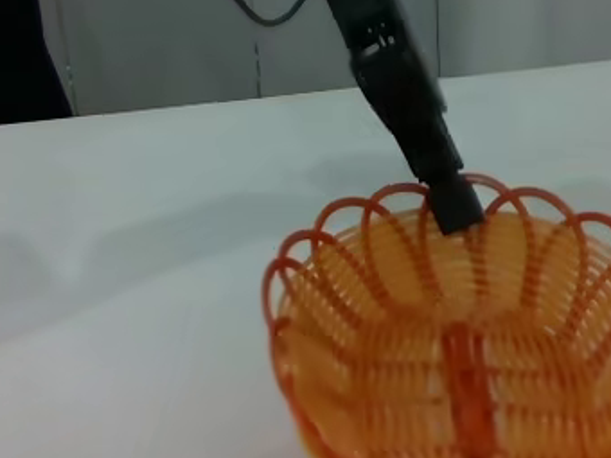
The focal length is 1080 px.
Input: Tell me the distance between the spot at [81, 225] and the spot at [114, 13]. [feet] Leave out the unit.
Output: 4
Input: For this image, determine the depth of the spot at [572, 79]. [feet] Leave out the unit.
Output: 3
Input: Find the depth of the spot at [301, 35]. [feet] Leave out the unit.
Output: 6
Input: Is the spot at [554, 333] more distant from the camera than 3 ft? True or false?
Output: false
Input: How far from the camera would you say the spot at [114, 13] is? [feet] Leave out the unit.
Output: 6
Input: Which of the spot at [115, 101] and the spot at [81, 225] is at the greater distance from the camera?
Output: spot at [115, 101]
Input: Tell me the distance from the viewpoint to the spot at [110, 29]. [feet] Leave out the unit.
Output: 6
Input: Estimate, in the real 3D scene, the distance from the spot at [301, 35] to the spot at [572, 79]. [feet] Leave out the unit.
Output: 4
